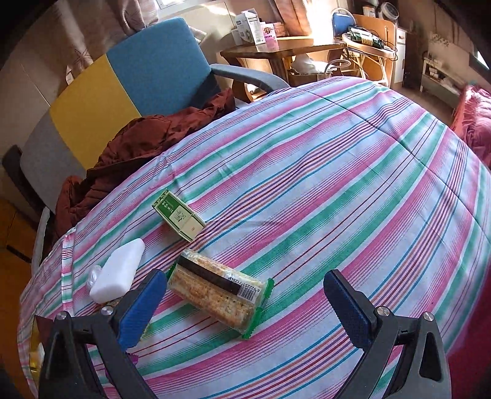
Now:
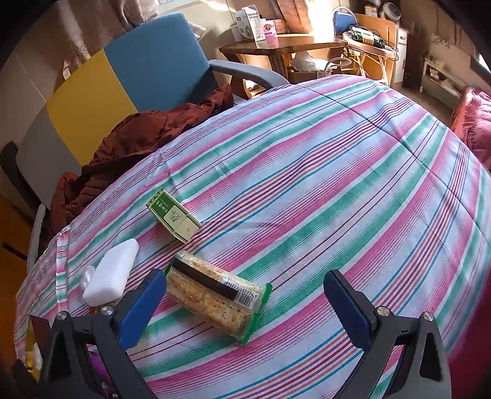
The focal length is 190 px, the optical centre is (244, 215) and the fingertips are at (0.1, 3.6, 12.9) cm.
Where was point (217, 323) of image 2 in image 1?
[221, 318]
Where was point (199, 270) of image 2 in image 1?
[204, 267]
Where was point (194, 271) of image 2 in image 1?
[198, 268]
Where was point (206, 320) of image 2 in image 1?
[211, 315]
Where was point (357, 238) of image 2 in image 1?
[355, 234]
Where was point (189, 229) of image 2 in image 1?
[194, 228]
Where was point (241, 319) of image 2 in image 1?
[244, 313]
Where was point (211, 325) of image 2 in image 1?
[216, 320]
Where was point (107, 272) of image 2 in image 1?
[113, 271]
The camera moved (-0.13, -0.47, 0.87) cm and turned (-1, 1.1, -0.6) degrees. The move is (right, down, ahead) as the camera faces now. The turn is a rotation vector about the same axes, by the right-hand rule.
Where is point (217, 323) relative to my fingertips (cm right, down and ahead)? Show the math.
Match in image 1: (221, 318)
Lens distortion: too large to triangulate
Depth by eye ≈ 14.5 cm
Right of the camera ≈ -2.4 cm
Down from the camera ≈ 9.5 cm
Offset = (right, down, depth) − fingertips = (-2.4, 9.5, 14.5) − (0.1, 3.6, 12.9) = (-2.5, 5.9, 1.6) cm
Between the fingers? no
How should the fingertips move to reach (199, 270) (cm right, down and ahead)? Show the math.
Match in image 1: (204, 267)
Lens distortion: small
Corrected for the turn = (204, 267) rotated by (1, -1.1, 0.6) degrees = (200, 263)
Parallax in y = 263 − 270 = -7 px, too small to triangulate
Depth by eye ≈ 17.0 cm
Right of the camera ≈ -4.2 cm
Down from the camera ≈ 5.3 cm
Offset = (right, down, depth) − fingertips = (-4.2, 5.3, 17.0) − (0.1, 3.6, 12.9) = (-4.3, 1.7, 4.1) cm
Between the fingers? no
